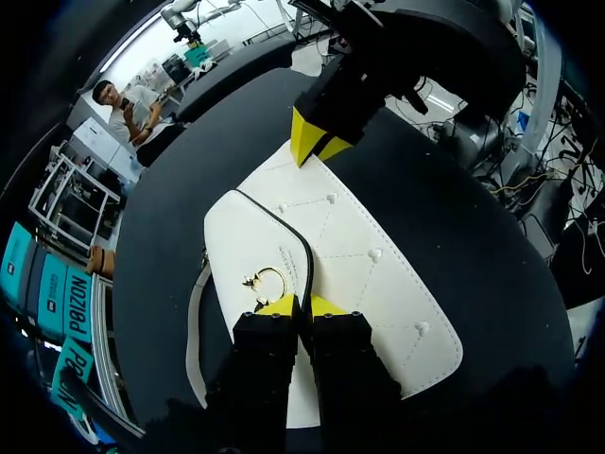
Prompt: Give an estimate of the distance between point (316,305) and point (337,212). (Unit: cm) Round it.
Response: 6 cm

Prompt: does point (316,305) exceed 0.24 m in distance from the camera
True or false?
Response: False

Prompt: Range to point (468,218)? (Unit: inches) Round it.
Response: 5 in

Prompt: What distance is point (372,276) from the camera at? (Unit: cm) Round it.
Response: 11 cm

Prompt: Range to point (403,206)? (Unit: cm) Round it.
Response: 16 cm

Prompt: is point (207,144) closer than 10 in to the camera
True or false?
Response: False

